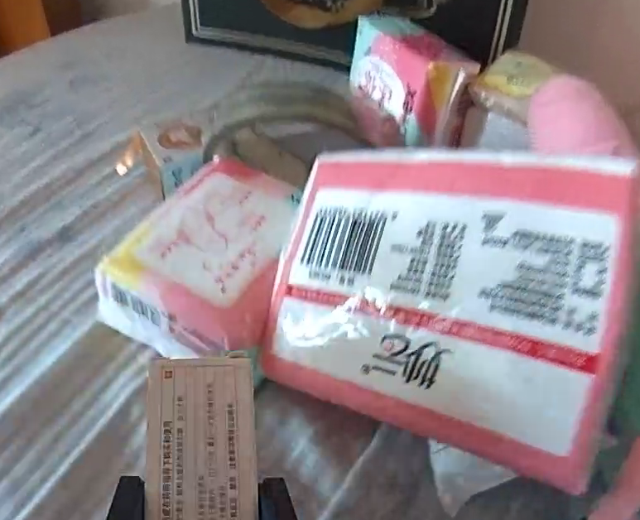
Of the spot at pixel 488,368 and the spot at pixel 467,142, which lies nearer to the camera? -> spot at pixel 488,368
Of the spot at pixel 226,470 and the spot at pixel 25,169, which lies nearer to the camera? -> spot at pixel 226,470
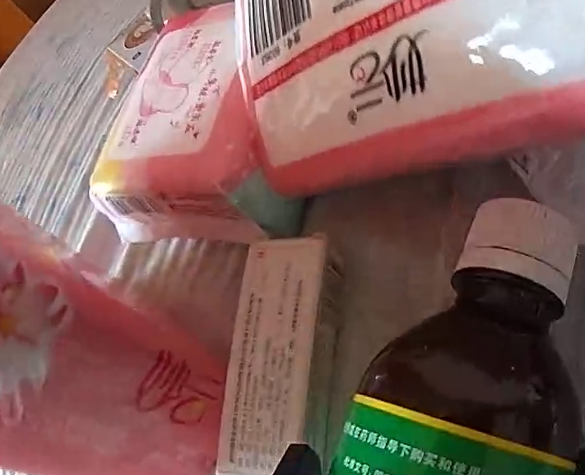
Of the spot at pixel 373,330 and the spot at pixel 534,439, which lies nearer to the camera? -> spot at pixel 534,439
Of the spot at pixel 38,84 and the spot at pixel 364,34, which lies nearer to the camera? -> spot at pixel 364,34
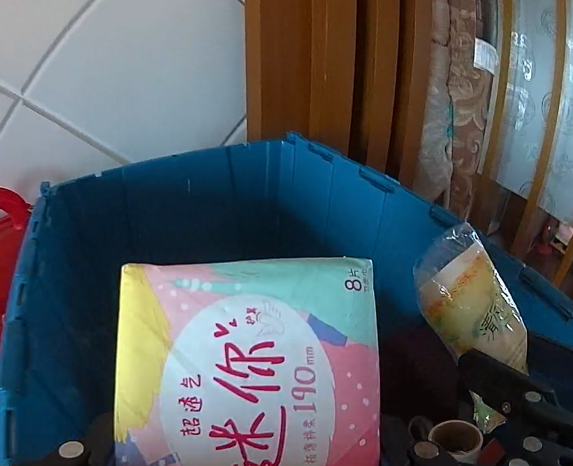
Of the spot at pixel 138,56 and the spot at pixel 358,426, which lies nearer to the camera? -> spot at pixel 358,426
Of the spot at pixel 417,353 and the spot at pixel 307,44, which lies nearer to the camera? -> spot at pixel 417,353
